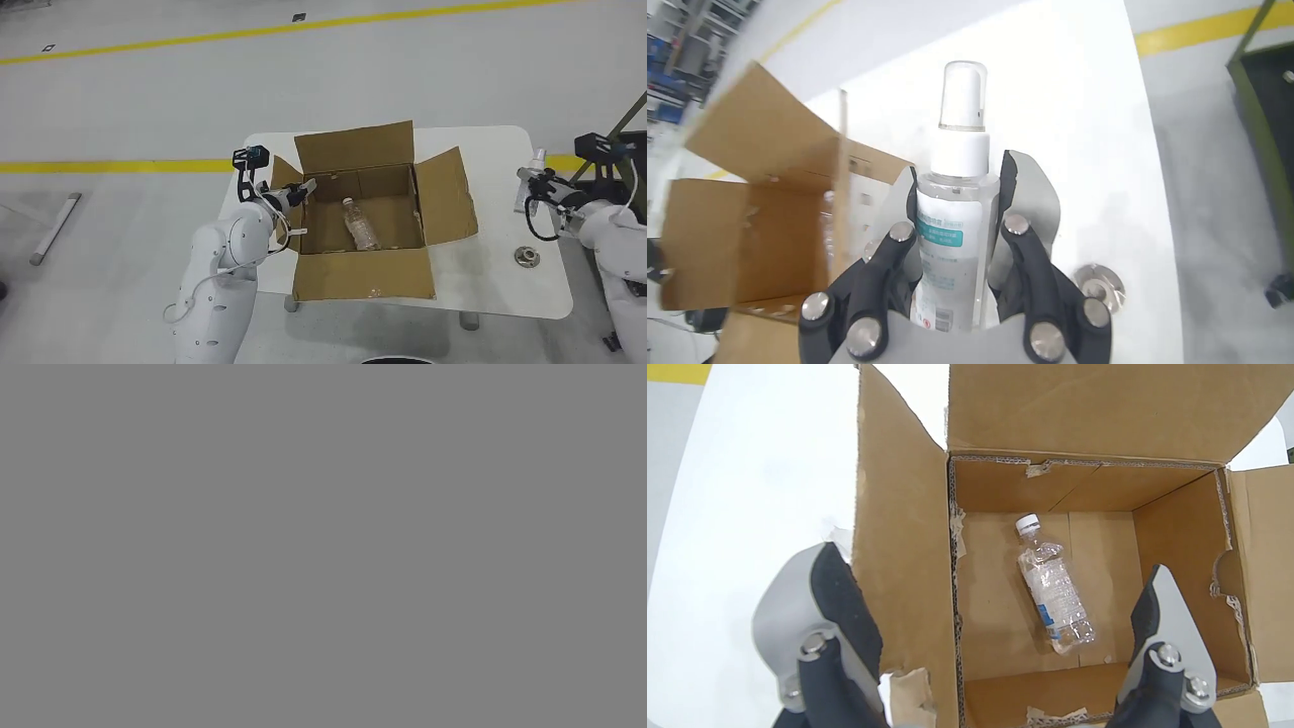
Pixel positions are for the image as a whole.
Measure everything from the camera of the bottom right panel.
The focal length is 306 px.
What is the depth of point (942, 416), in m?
0.437
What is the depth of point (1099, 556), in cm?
45.0
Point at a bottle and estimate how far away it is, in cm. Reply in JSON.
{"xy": [1055, 596], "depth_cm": 38.2}
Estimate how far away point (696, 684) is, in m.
0.320
